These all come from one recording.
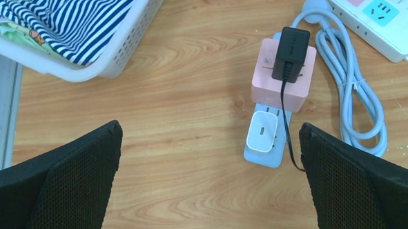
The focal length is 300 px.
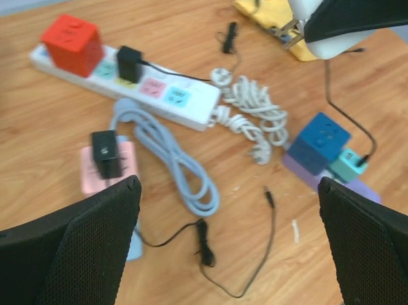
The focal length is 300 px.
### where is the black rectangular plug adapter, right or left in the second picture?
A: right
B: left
B

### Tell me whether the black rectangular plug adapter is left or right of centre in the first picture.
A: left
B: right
B

